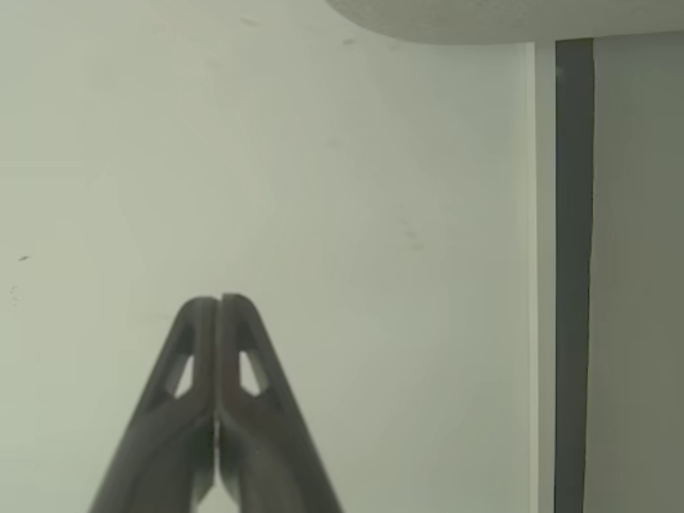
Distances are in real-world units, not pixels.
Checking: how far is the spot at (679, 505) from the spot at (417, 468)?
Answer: 24.9 cm.
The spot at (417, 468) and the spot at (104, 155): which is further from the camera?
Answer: The spot at (417, 468).
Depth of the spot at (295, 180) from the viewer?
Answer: 64.0 cm.
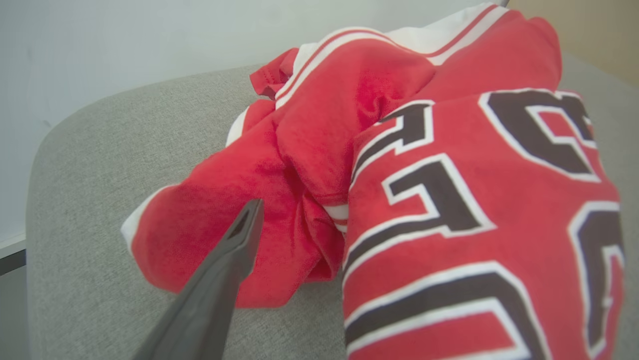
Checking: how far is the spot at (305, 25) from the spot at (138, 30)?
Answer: 27.7 cm.
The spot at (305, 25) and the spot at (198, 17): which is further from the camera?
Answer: The spot at (305, 25).
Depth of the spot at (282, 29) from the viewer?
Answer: 44.4 cm.
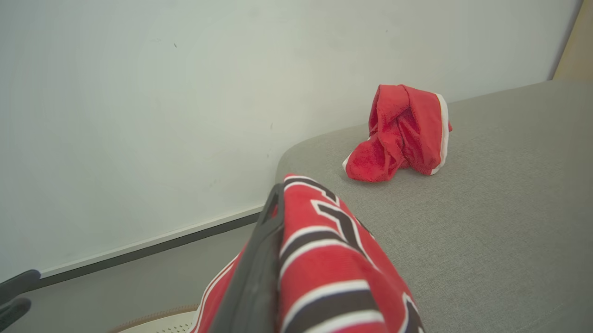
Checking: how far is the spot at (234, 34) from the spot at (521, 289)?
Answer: 68.5 cm.
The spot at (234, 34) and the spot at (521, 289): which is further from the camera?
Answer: The spot at (234, 34).
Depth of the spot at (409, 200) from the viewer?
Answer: 33.4 cm.
